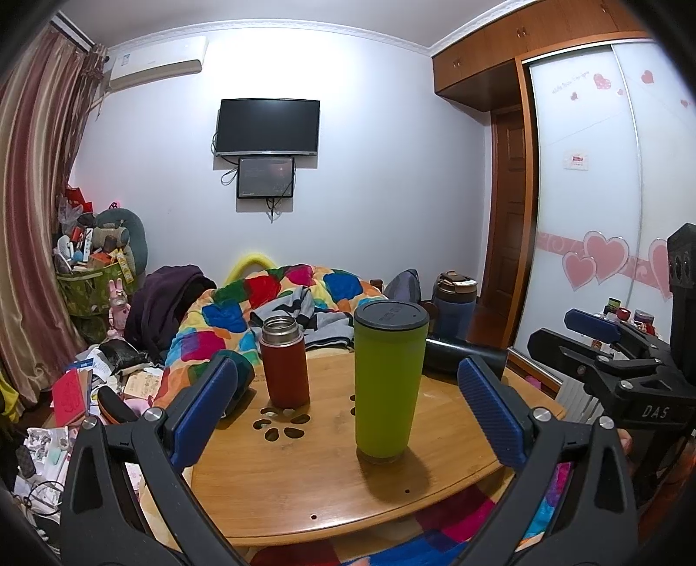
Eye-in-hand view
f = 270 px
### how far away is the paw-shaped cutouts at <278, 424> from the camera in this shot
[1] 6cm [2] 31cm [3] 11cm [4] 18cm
2

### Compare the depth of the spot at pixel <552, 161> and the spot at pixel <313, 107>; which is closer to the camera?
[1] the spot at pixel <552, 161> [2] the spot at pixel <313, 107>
1

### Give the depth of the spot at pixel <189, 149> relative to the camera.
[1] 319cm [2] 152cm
2

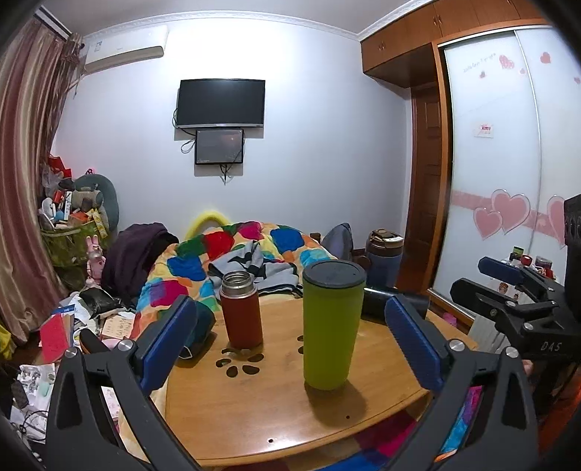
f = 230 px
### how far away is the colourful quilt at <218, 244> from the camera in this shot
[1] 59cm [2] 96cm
2

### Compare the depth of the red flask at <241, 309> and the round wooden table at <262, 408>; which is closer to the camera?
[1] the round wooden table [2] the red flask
1

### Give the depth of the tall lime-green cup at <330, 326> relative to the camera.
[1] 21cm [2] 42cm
1

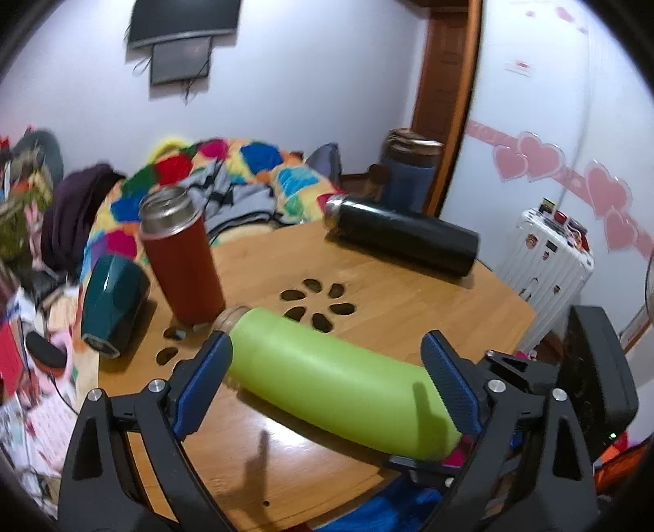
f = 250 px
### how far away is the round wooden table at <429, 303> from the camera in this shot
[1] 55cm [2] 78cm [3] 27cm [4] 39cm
3

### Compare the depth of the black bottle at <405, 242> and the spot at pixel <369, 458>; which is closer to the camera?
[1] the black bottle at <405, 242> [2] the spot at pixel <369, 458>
2

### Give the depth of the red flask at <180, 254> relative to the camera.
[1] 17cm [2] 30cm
1

